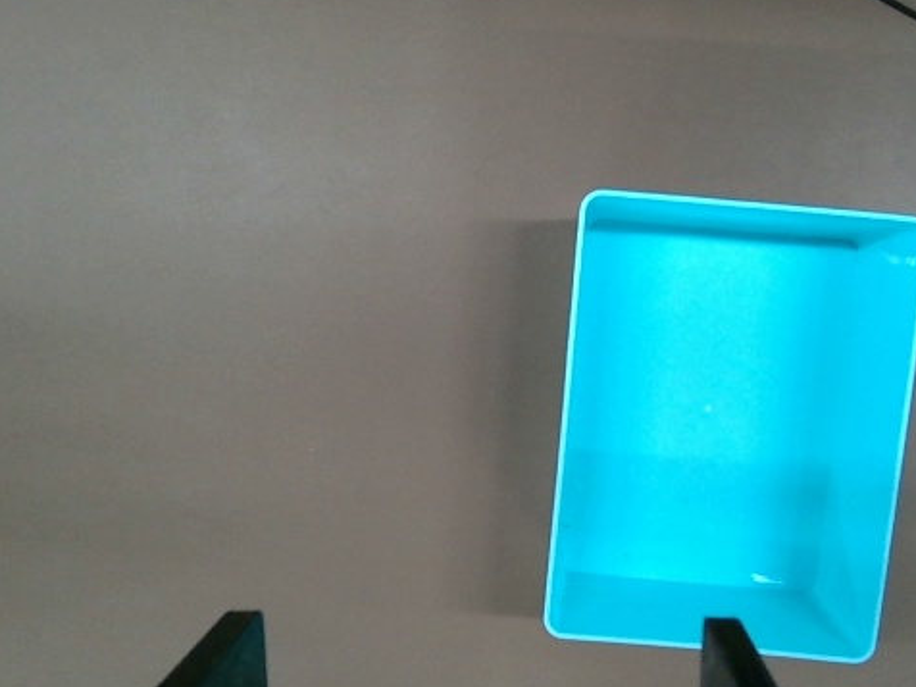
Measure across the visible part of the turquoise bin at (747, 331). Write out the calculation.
True size ≈ 25.8 cm
Edge pixels: (564, 411), (903, 441)
Apparent size = √((903 − 564)² + (441 − 411)²) = 340 px
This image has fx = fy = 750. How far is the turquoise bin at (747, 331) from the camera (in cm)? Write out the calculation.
Distance from the camera = focal length × true size ÷ apparent size = 750 × 25.8 ÷ 340 = 56.9 cm
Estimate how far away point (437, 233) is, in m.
0.613
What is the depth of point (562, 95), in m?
0.600
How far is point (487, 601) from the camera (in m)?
0.642
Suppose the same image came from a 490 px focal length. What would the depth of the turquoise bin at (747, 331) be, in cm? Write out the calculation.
Distance from the camera = focal length × true size ÷ apparent size = 490 × 25.8 ÷ 340 = 37.2 cm
